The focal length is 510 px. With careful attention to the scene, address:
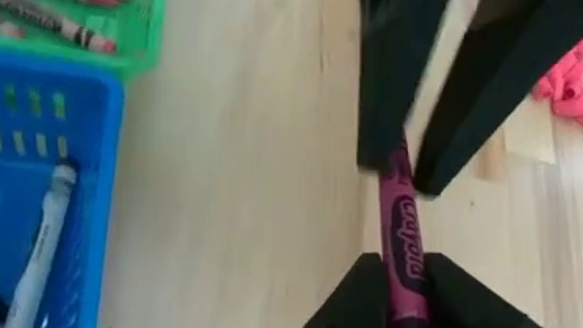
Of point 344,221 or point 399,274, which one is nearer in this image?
point 399,274

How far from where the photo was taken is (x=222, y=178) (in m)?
0.236

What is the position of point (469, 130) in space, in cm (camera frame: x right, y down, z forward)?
(4.2, -0.8, 11.6)

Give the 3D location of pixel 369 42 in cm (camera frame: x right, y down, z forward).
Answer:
(1.9, -2.9, 12.3)

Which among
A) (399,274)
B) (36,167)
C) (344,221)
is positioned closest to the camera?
(399,274)

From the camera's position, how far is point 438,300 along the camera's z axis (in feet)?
0.274

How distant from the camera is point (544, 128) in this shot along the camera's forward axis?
320 mm

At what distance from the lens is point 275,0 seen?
28.9 cm

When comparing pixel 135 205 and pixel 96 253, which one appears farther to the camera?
pixel 135 205

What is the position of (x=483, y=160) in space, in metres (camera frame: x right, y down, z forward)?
(0.115, -0.003, 0.291)

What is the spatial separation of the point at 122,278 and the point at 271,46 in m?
0.139

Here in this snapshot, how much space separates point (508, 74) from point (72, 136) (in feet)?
0.505

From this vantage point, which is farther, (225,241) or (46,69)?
(225,241)

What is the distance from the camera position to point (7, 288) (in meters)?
0.190

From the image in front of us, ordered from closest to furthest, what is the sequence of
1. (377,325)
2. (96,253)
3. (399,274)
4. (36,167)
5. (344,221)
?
(377,325) → (399,274) → (96,253) → (36,167) → (344,221)

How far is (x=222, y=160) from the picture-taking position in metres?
0.240

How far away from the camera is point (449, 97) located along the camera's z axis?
0.421ft

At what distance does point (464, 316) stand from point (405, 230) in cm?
3.2

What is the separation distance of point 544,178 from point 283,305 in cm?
19.0

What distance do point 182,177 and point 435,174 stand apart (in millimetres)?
139

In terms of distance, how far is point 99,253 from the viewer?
0.153m

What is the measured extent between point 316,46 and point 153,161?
0.368ft

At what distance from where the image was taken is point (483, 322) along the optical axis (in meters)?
0.069
